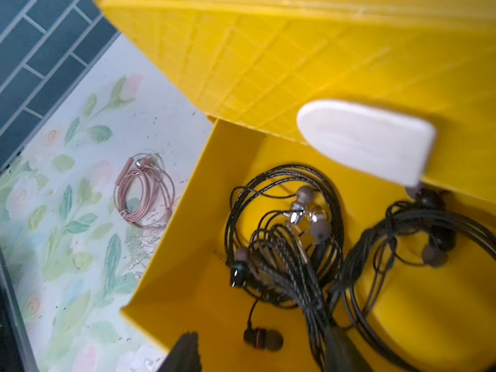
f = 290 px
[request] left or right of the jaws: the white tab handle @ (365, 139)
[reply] right
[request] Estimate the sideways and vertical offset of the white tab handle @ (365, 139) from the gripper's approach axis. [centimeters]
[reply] right: 2.8 centimeters; up: 6.1 centimeters
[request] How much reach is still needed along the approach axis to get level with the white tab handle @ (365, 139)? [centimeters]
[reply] 1.0 centimeters
